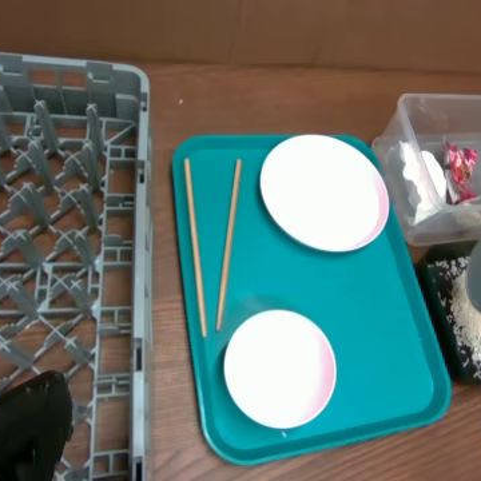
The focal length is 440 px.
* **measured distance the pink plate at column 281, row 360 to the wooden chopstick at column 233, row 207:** 21 cm
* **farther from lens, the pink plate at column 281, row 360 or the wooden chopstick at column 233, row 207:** the wooden chopstick
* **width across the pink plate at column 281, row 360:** 12 cm
